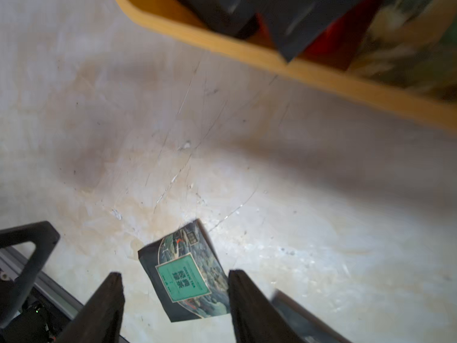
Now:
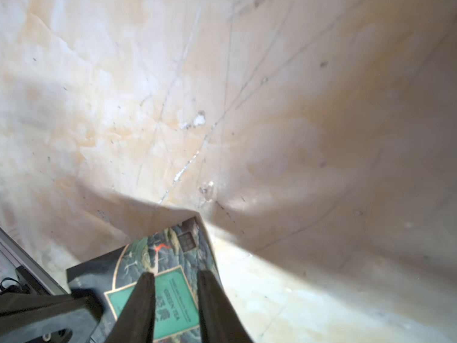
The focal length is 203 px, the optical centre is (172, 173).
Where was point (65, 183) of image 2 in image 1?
[86, 191]
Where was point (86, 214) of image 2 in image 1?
[101, 213]
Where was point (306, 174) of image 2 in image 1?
[241, 173]
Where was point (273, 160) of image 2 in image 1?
[225, 167]
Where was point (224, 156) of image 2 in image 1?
[200, 165]
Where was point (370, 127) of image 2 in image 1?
[265, 149]
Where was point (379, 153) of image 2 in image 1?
[270, 161]
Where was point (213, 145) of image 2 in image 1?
[194, 159]
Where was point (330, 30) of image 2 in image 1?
[246, 107]
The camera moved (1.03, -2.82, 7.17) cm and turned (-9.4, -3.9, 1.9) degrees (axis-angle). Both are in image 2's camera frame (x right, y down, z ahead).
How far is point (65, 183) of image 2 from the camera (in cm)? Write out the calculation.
Match in image 1: (86, 191)
Lens distortion: small
Corrected for the turn = (86, 191) rotated by (9.4, 3.9, -1.9) degrees = (102, 160)
Disparity in x = 102 - 65 = 37 px
Pixels from centre = 102 - 172 = -70 px
Depth = (focal length * move right - pixels from centre * move ahead) / disparity = (203 * 1.03 - (-70) * 7.17) / 37 = (209.09 - (-501.9)) / 37 = 710.99 / 37 = 19.2 cm
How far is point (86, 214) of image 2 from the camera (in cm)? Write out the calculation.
Match in image 1: (101, 213)
Lens distortion: small
Corrected for the turn = (101, 213) rotated by (9.4, 3.9, -1.9) degrees = (118, 181)
Disparity in y = 181 - 214 = -33 px
Pixels from centre = 181 - 173 = 8 px
Depth = (focal length * move down - pixels from centre * move ahead) / disparity = (203 * (-2.82) - 8 * 7.17) / (-33) = (-572.46 - 57.36) / (-33) = -629.82 / (-33) = 19.1 cm
